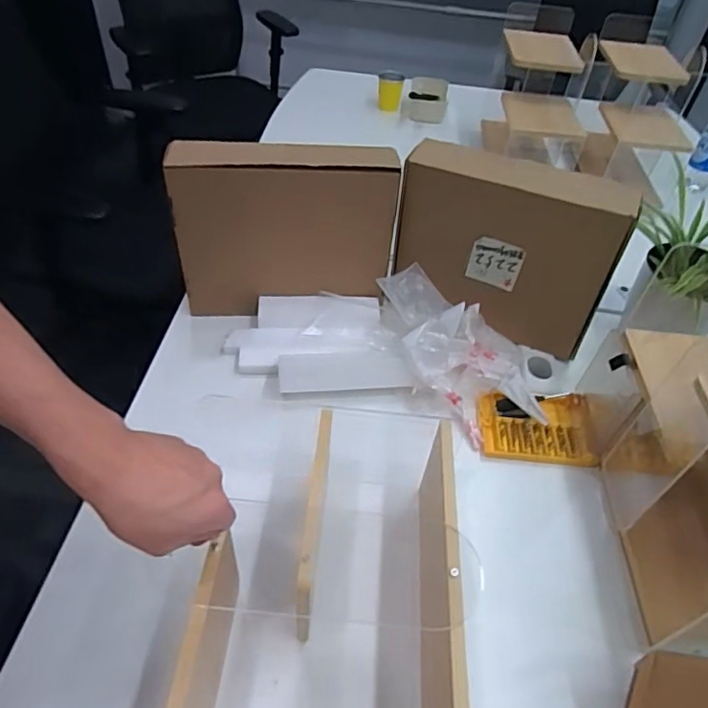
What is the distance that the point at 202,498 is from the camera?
1.309ft

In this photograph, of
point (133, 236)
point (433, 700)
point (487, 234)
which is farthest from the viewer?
point (133, 236)

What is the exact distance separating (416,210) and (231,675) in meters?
0.63

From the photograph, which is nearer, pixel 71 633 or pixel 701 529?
pixel 71 633

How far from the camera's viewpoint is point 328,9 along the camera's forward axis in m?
2.53

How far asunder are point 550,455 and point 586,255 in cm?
27.2

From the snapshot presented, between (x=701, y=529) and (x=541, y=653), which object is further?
(x=701, y=529)

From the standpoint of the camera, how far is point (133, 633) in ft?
1.76

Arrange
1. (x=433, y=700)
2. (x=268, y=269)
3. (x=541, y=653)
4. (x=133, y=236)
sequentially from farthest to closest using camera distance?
(x=133, y=236) → (x=268, y=269) → (x=541, y=653) → (x=433, y=700)

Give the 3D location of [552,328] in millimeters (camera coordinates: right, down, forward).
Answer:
(298, -38, 814)

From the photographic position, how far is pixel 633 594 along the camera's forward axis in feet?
2.04

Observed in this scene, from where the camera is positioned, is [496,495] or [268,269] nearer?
[496,495]

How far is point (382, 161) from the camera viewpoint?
2.445 feet

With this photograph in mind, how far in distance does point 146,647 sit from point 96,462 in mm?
279

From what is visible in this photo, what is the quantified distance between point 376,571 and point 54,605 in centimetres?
34.1

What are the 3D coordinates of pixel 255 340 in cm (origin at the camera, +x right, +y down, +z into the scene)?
(-14.9, -2.1, 82.6)

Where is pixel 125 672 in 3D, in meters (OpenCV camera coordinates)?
(-0.217, 0.302, 0.515)

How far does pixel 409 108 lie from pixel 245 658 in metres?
1.31

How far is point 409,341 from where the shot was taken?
30.19 inches

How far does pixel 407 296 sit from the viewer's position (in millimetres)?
871

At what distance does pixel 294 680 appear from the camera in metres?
0.54

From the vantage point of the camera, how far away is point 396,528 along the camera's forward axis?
0.65 meters

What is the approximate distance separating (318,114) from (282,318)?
91.2 cm
